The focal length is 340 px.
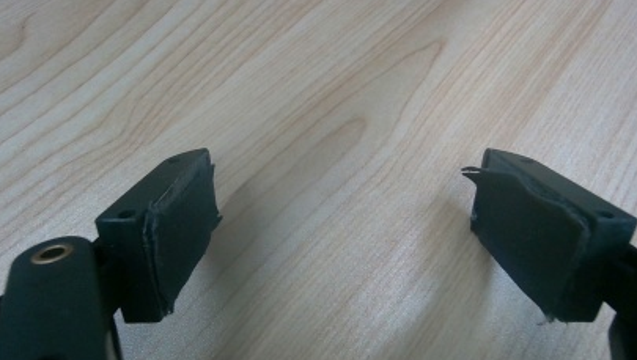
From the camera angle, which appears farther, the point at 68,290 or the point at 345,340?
the point at 345,340

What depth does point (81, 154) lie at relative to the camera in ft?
0.381

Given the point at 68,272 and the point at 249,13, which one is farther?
the point at 249,13

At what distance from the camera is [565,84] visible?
12.8 centimetres

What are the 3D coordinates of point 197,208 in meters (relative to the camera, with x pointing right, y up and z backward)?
(-0.030, -0.007, -0.085)

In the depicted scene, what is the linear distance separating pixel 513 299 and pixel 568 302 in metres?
0.033

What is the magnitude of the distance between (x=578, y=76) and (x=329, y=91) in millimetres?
96

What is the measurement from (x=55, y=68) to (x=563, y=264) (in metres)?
0.172

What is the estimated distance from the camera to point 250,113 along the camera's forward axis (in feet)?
0.402

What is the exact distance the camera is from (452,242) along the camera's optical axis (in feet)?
0.348

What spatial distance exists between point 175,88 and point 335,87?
0.195ft

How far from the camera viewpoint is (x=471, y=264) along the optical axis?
104 millimetres

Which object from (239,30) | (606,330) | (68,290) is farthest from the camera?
(239,30)

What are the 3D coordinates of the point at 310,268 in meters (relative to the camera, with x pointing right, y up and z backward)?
(-0.002, -0.027, -0.103)

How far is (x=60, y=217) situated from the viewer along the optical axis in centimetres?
10.8

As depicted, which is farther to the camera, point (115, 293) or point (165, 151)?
point (165, 151)

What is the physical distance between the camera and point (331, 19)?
0.459 ft

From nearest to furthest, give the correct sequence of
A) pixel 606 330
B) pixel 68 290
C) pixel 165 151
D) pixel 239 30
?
pixel 68 290, pixel 606 330, pixel 165 151, pixel 239 30

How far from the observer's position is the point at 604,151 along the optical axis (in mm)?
118

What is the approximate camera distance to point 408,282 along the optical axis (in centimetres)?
10.2

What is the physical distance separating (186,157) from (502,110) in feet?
0.358

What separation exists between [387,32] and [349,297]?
0.103 m

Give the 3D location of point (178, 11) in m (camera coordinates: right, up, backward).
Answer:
(-0.058, 0.070, -0.141)
